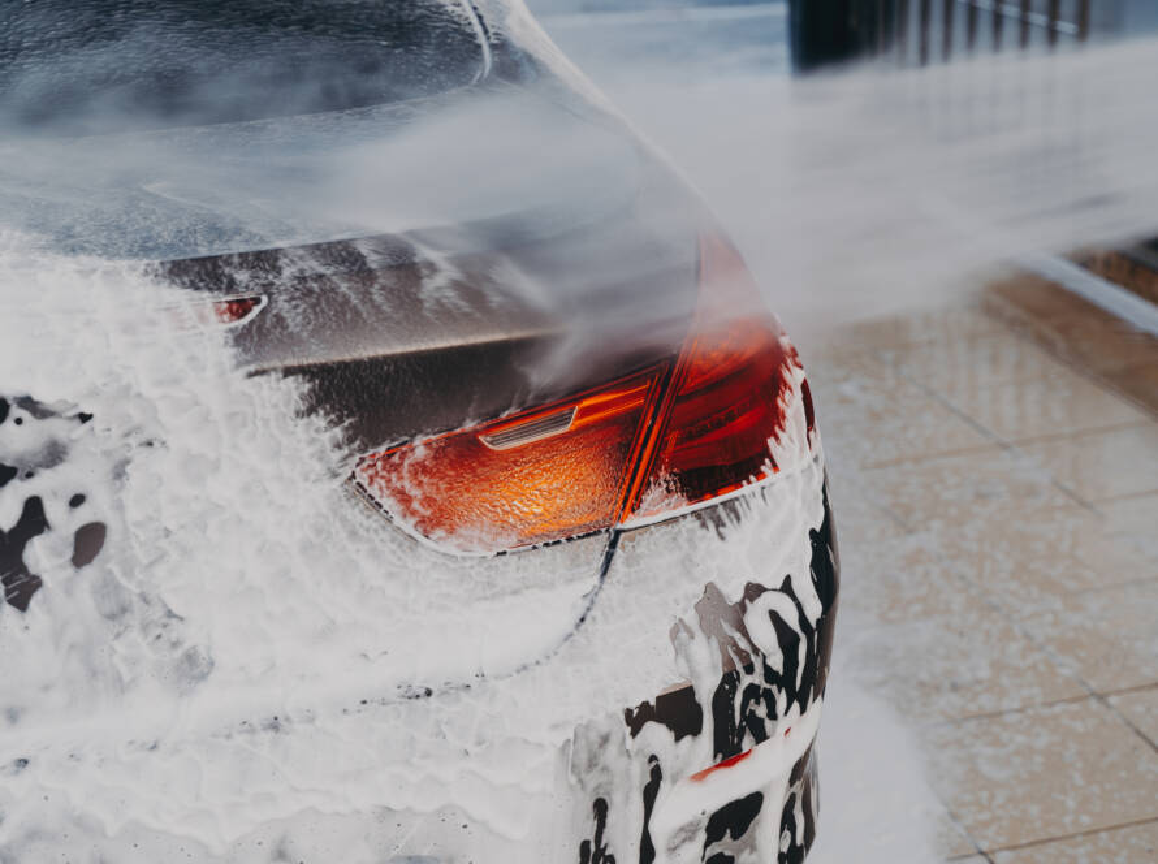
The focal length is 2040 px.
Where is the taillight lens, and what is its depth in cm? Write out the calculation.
Position in the image: (610, 439)
Edge pixels: (403, 525), (798, 361)
Size in the image = √((798 − 403)² + (525 − 361)²) = 428 px
Actual size ≈ 44.0 cm
Distance = focal length × actual size / size in the image = 2040 × 44.0 / 428 = 209.7 cm
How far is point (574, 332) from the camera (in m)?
2.091
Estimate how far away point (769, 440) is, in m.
2.207
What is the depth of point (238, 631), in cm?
200.2
